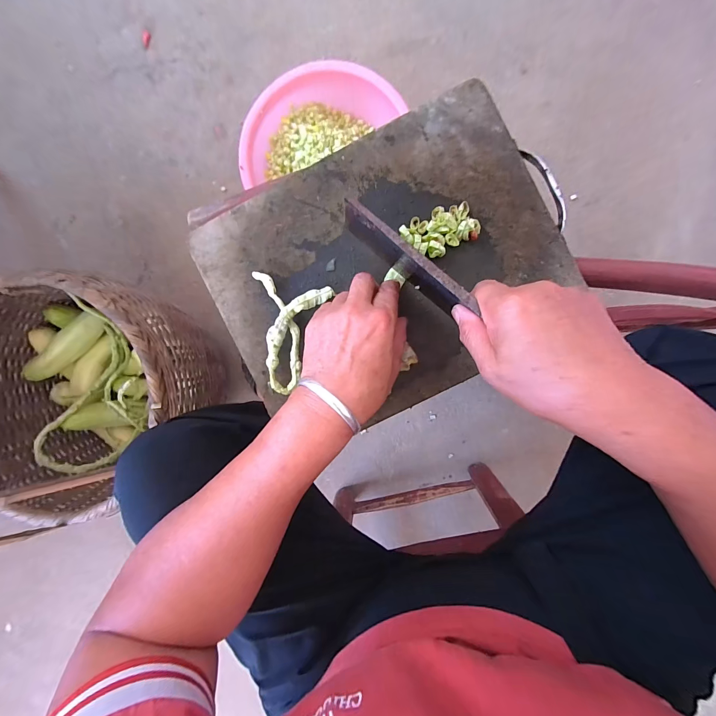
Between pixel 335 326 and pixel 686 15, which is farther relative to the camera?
pixel 686 15

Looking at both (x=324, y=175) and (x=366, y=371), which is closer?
(x=366, y=371)

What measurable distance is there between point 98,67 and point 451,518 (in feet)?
4.36

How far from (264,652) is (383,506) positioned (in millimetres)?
419

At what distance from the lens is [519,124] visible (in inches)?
26.62

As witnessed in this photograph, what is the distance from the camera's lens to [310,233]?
1.103ft

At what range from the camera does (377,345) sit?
24.4 centimetres

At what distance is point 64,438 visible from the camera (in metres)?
0.64

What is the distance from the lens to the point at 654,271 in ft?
1.18

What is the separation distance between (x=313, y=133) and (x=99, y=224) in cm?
54.6

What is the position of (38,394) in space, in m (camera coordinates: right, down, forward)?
(-0.648, 0.075, 0.636)

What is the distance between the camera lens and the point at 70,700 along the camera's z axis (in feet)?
0.60

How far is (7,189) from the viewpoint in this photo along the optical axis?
2.463 ft

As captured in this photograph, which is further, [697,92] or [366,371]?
[697,92]

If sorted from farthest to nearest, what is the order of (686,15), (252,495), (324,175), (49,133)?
1. (49,133)
2. (686,15)
3. (324,175)
4. (252,495)

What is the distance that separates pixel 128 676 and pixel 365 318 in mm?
273

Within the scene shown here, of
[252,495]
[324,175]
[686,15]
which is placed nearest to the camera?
[252,495]

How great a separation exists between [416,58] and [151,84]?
602mm

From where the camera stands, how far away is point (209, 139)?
0.71 metres

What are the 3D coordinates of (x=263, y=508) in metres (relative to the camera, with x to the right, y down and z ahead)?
(-0.068, 0.108, 0.225)

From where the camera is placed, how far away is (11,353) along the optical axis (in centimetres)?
59.7

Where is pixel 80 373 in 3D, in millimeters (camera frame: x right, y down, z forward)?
(-541, 30, 611)

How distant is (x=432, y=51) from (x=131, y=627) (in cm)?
101.4
